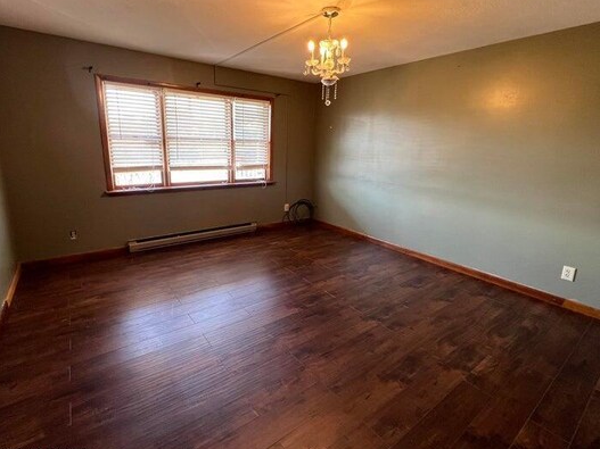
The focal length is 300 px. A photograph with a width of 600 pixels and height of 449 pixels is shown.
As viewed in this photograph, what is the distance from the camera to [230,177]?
4340 mm

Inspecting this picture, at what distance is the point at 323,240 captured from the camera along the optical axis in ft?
14.6

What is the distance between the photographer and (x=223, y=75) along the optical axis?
12.8 ft

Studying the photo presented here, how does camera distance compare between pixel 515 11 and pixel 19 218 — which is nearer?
pixel 515 11

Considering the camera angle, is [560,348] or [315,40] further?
[315,40]

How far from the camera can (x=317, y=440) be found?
1485mm

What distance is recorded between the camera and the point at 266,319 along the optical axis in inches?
95.0

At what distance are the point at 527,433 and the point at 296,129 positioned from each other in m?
4.35

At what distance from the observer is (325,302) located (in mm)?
2704

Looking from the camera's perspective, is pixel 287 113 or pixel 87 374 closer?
pixel 87 374

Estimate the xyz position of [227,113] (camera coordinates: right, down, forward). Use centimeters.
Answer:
(-103, -158, 408)

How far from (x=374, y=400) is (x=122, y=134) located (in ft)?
11.7

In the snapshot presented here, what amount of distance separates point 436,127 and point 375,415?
121 inches

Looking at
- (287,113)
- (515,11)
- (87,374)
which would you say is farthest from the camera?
(287,113)

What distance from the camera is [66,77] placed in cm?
289

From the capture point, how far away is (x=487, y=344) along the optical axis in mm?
2251

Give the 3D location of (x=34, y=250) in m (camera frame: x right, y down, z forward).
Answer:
(-2.80, 0.27, 3.07)

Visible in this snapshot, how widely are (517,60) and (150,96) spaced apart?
12.7ft

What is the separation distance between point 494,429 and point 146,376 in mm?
1909

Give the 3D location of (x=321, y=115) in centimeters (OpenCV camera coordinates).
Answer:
(36, -184, 492)

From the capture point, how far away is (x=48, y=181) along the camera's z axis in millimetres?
3010

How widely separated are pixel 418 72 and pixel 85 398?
4.24 m

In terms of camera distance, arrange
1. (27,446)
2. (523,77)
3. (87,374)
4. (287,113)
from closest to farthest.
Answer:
(27,446), (87,374), (523,77), (287,113)
